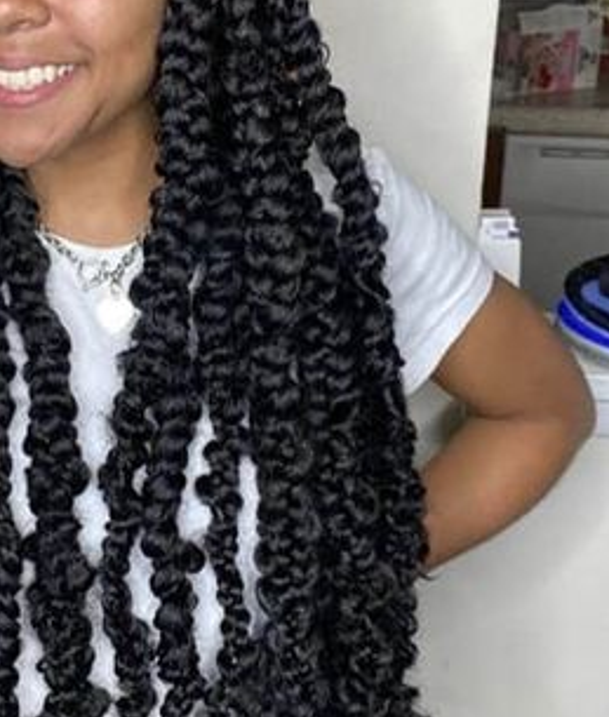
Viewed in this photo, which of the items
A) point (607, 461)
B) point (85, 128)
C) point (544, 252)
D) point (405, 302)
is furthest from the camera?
point (544, 252)

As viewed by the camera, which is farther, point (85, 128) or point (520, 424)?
point (520, 424)

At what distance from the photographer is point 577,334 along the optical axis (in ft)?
3.56

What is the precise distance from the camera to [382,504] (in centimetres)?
90

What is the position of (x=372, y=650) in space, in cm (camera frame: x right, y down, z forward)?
(4, 18, 90)

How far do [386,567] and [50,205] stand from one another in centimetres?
30

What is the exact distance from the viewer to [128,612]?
0.82 metres

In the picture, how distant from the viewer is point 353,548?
34.2 inches

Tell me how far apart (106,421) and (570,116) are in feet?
6.22

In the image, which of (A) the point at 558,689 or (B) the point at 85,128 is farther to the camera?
(A) the point at 558,689

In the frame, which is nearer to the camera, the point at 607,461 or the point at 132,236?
the point at 132,236

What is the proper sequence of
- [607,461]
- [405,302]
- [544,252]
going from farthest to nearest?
1. [544,252]
2. [607,461]
3. [405,302]

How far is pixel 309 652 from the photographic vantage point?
2.84 ft

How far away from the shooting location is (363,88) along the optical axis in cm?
100

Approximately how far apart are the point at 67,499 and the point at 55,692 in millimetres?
118

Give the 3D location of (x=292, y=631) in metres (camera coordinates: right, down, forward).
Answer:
(-0.01, 0.16, 0.86)

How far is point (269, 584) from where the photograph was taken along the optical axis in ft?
2.76

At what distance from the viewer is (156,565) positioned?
81cm

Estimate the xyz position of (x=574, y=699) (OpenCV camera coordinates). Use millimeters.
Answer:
(213, 270, 1157)

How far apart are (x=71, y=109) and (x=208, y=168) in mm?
82

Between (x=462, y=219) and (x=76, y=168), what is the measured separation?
0.33m

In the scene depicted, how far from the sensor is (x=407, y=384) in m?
0.93

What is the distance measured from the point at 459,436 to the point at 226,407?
240mm
